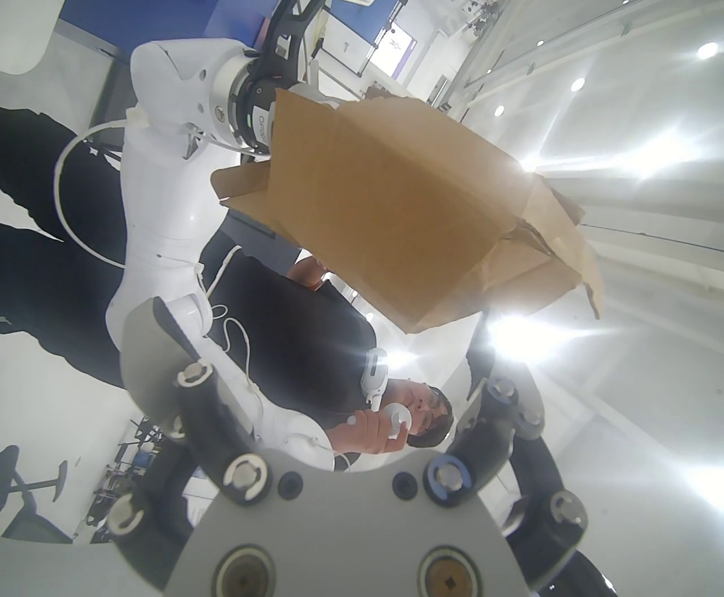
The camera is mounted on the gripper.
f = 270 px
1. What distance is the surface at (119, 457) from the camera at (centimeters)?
about 439.6 cm
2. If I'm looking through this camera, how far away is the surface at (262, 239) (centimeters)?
about 171.6 cm
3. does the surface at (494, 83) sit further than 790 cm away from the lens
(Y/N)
N
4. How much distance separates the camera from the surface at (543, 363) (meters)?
about 5.473 m
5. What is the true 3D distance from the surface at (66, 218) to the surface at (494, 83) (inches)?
about 276.9 in
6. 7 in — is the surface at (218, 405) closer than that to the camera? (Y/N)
Y
